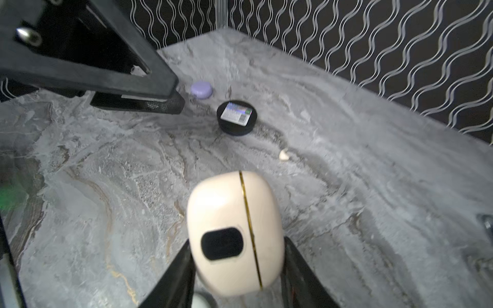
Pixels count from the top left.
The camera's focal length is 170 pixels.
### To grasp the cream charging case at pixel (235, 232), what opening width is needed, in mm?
About 42 millimetres

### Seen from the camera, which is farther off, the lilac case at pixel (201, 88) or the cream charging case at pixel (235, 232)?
The lilac case

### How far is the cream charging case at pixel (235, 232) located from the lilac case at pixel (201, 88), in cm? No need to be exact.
About 37 centimetres

